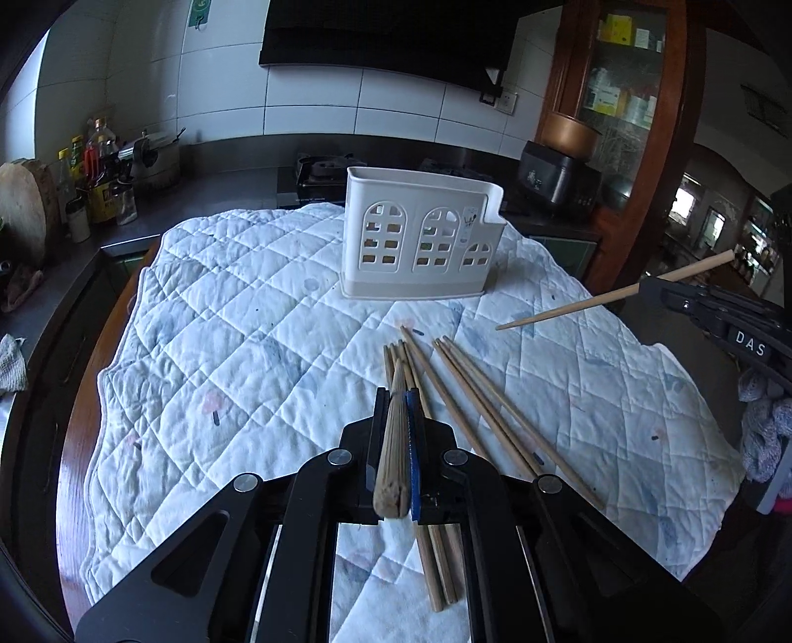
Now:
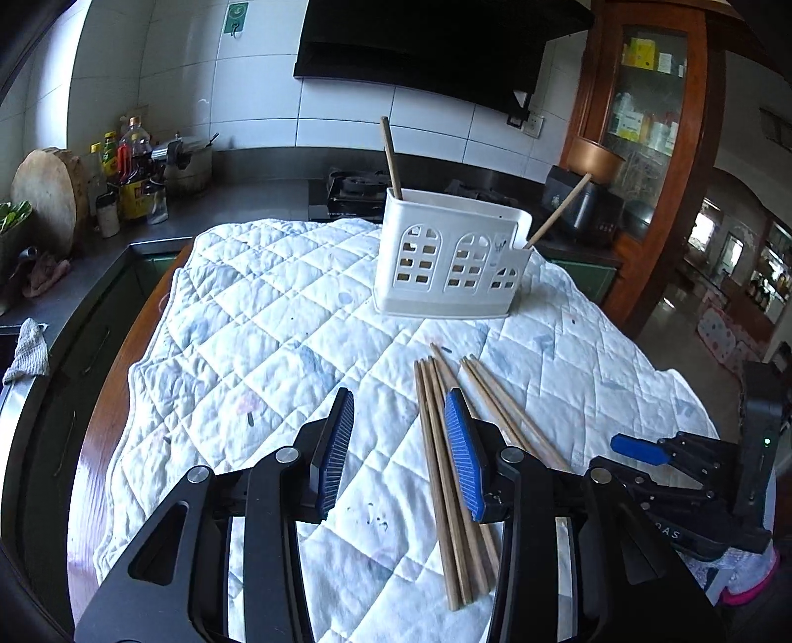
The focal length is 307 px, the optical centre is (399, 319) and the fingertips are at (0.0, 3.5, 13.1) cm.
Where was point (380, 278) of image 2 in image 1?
[346, 261]
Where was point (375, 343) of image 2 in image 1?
[342, 329]
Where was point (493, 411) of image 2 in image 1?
[470, 395]
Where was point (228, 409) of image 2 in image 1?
[194, 409]
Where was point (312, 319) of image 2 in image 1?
[277, 308]
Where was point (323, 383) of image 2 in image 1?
[289, 375]
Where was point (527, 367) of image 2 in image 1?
[506, 346]
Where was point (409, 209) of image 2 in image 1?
[370, 186]
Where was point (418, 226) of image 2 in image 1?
[380, 204]
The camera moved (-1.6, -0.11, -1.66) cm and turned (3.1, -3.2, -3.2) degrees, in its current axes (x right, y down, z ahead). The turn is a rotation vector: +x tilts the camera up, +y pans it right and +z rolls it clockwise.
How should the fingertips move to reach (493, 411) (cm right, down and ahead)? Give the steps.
Match in image 1: (470, 395)
Lens distortion: small
With the camera's turn undone = (470, 395) rotated by (-3.1, 3.2, 3.2) degrees = (485, 419)
Disparity in x = 485 − 493 = -8 px, too small to triangulate
Depth by eye ≈ 27.8 cm
Right of the camera ≈ 9.1 cm
Down from the camera ≈ 8.9 cm
From the fingertips = (right, down, depth) − fingertips = (9.1, 8.9, 27.8) − (0.0, 3.5, 13.1) = (9.1, 5.4, 14.7) cm
Is that point where the fingertips would close? no
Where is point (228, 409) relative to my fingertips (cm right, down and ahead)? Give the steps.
Match in image 1: (194, 409)
Lens distortion: too large to triangulate
Depth by eye ≈ 23.3 cm
Right of the camera ≈ -15.2 cm
Down from the camera ≈ 8.0 cm
From the fingertips = (right, down, depth) − fingertips = (-15.2, 8.0, 23.3) − (0.0, 3.5, 13.1) = (-15.2, 4.5, 10.2) cm
Is that point where the fingertips would close? no
